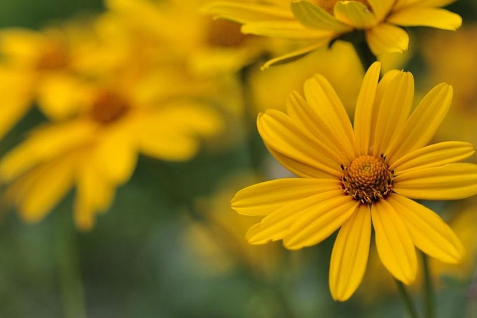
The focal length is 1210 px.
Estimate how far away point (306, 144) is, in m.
0.280
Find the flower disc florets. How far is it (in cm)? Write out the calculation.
Position in the image: (367, 178)
Edge pixels: (342, 179), (393, 178)
Size in the image = √((393 − 342)² + (179 − 178)²) = 51 px
Real size ≈ 1.2 cm
Depth = focal length × real size / size in the image = 1210 × 1.2 / 51 = 28.5 cm
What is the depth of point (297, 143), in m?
0.279
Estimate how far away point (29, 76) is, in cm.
41.2
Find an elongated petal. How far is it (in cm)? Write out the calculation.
Position in the image: (278, 194)
Edge pixels: (231, 205), (338, 181)
Size in the image = √((338 − 231)² + (205 − 181)²) = 110 px
Real size ≈ 2.5 cm
Depth = focal length × real size / size in the image = 1210 × 2.5 / 110 = 27.5 cm
